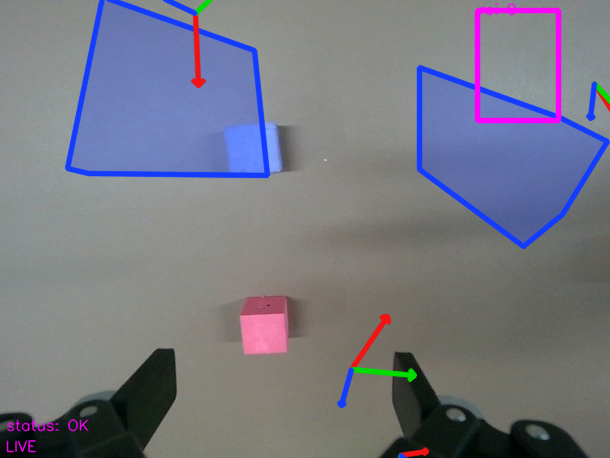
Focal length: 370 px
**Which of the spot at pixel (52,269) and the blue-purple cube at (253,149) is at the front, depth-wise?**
the blue-purple cube at (253,149)

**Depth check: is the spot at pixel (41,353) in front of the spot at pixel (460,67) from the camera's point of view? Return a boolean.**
false

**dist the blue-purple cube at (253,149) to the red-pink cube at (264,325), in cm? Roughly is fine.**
approx. 23 cm

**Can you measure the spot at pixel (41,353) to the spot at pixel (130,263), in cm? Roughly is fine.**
approx. 21 cm

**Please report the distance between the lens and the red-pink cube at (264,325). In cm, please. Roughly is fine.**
approx. 50 cm

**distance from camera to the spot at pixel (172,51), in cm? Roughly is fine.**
approx. 47 cm

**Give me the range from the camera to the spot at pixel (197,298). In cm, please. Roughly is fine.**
approx. 55 cm

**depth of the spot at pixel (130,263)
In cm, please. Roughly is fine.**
approx. 53 cm

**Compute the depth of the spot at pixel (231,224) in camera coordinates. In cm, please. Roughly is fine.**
approx. 52 cm

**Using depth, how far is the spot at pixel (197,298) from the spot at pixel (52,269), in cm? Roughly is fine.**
approx. 21 cm

